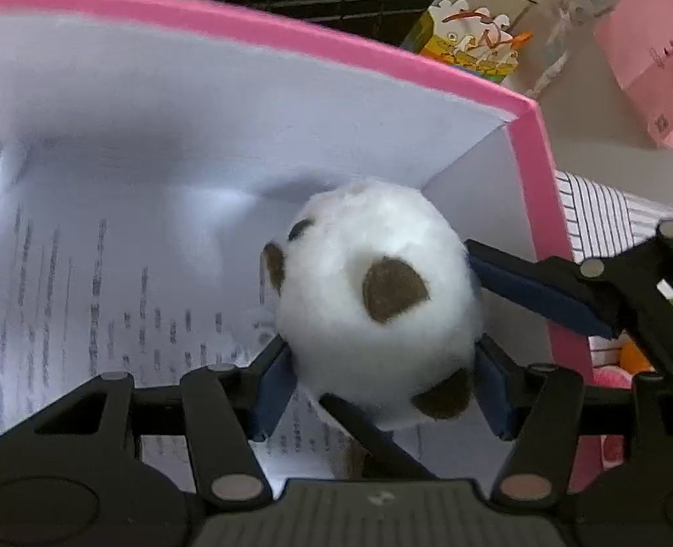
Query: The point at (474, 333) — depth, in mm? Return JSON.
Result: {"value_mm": 142}
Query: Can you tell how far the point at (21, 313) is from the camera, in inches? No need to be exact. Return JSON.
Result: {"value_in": 7}
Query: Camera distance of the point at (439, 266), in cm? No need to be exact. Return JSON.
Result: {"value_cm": 14}
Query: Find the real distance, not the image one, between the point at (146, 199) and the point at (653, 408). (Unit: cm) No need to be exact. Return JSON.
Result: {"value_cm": 19}
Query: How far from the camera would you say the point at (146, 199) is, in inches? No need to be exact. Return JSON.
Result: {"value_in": 8}
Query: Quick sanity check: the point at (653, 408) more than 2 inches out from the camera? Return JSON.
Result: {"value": true}
